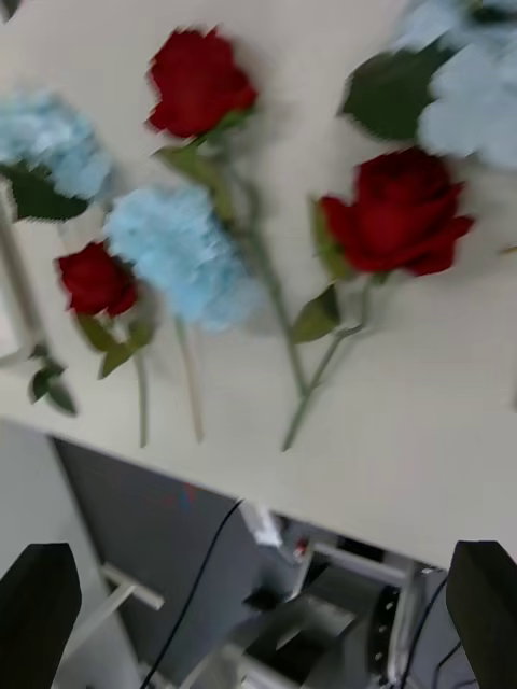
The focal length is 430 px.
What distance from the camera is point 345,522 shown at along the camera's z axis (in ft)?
1.490

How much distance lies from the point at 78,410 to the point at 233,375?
375 millimetres

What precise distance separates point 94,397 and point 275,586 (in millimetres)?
1575

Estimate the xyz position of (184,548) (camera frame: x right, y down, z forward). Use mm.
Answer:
(-353, 1049, 2178)

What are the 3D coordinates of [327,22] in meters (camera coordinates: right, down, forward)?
(0.050, -0.218, 0.281)

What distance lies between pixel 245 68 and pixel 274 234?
0.420 feet

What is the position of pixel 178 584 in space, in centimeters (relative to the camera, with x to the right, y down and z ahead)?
(-42.5, 135.8, 239.2)

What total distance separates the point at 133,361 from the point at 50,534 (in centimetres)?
264.6

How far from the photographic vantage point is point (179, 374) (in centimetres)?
51.6

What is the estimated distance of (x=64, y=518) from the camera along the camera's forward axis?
8.911 ft

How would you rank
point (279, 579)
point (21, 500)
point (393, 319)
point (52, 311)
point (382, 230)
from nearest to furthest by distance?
point (382, 230) → point (393, 319) → point (52, 311) → point (279, 579) → point (21, 500)

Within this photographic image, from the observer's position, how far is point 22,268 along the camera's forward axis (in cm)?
63.1

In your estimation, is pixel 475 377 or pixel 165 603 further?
pixel 165 603

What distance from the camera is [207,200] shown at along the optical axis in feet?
1.193

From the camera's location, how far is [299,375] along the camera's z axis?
16.18 inches

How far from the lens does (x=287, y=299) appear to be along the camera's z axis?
386 millimetres

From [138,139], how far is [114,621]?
349.1 cm

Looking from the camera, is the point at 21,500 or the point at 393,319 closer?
the point at 393,319

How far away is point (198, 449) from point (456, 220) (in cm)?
41.8

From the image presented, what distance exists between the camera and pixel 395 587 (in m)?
0.661

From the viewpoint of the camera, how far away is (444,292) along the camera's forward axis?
306 mm

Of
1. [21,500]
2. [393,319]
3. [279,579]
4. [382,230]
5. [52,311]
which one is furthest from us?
[21,500]

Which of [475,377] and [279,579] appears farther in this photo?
[279,579]
